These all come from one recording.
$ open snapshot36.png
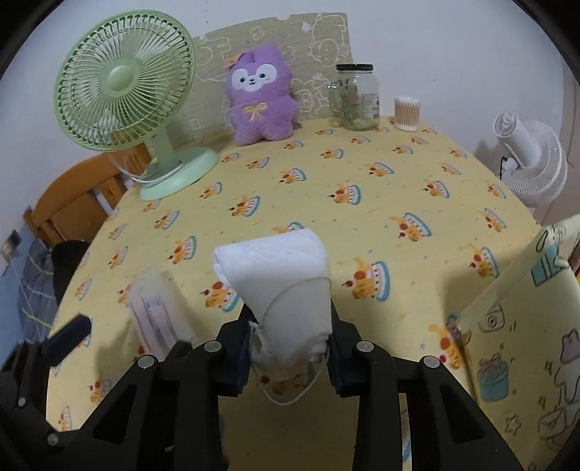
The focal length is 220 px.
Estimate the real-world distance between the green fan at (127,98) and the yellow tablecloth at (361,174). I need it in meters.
I'd say 0.324 m.
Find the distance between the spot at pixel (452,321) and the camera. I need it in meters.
About 0.123 m.
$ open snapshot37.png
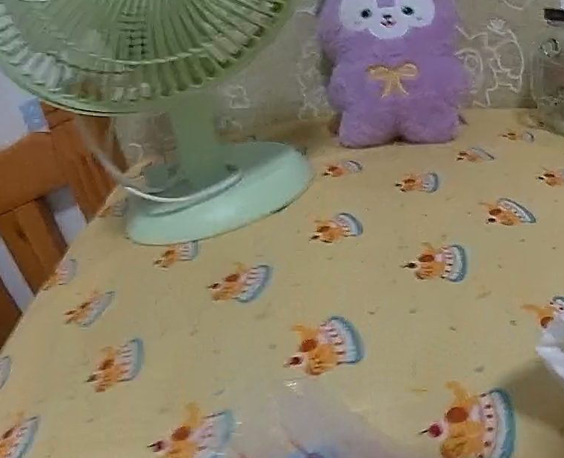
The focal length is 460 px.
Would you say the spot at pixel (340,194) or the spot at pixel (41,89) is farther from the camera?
The spot at pixel (340,194) is deeper.
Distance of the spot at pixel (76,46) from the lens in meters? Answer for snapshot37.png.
Depth: 0.238 m.
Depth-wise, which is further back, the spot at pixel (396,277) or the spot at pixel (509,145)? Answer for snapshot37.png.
Probably the spot at pixel (509,145).
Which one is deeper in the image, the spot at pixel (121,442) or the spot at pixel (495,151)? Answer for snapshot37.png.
Farther: the spot at pixel (495,151)
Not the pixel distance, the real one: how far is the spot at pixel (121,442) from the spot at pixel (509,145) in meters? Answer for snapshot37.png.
Close to 0.402 m.
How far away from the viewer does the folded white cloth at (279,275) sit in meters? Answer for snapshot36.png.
Approximately 0.095 m.
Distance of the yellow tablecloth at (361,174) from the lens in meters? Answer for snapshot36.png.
Somewhere near 0.265 m.
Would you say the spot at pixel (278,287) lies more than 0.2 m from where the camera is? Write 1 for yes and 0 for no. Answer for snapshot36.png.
0
